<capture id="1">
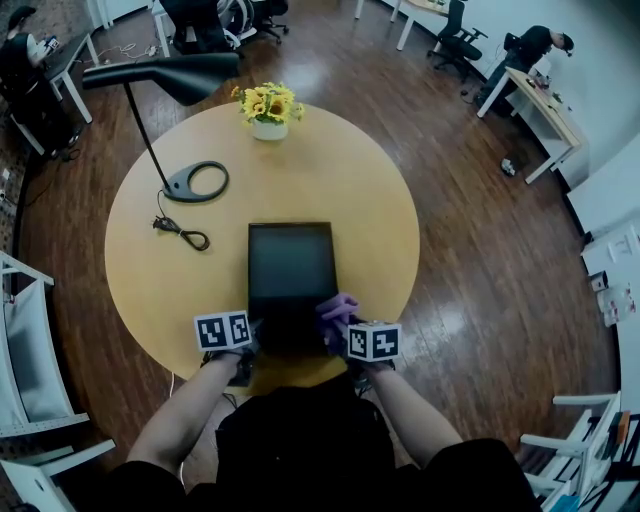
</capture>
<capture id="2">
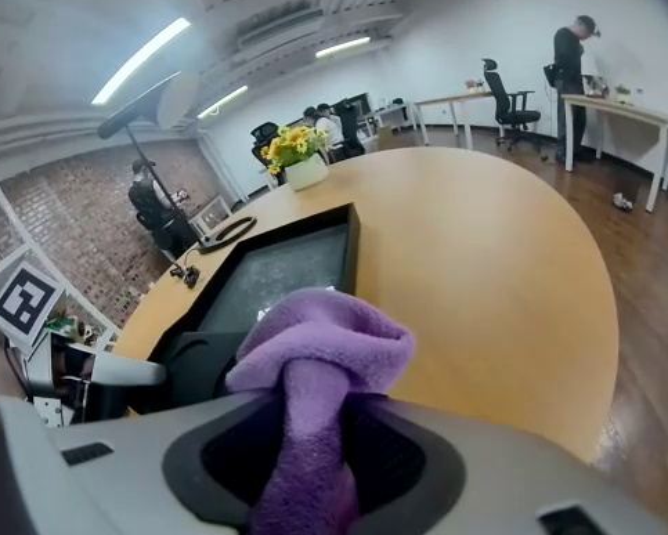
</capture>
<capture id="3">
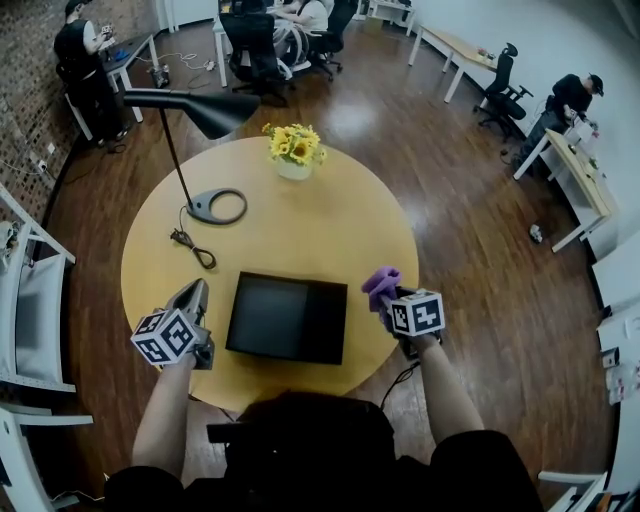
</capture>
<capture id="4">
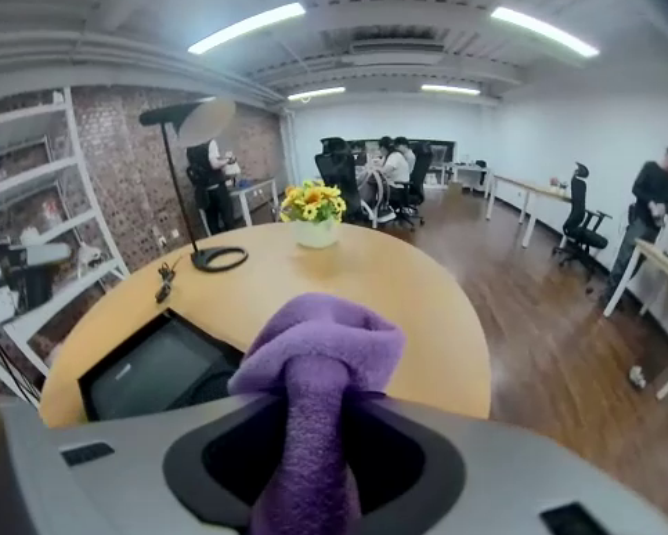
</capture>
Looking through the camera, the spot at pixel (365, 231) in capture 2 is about 285 millimeters away.
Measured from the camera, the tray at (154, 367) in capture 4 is 236 millimeters away.
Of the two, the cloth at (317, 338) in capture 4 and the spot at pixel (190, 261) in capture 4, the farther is the spot at pixel (190, 261) in capture 4.
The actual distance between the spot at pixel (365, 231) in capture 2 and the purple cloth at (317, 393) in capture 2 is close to 232 millimeters.
